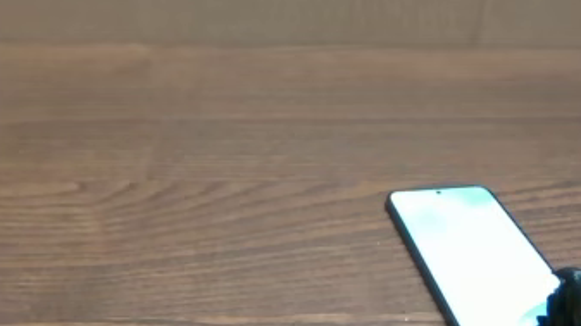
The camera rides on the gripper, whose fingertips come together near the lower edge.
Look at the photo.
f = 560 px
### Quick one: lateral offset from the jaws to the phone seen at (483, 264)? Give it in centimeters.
right: 14.3 cm

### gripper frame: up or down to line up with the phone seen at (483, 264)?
down

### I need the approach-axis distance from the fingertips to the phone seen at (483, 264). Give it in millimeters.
roughly 187 mm

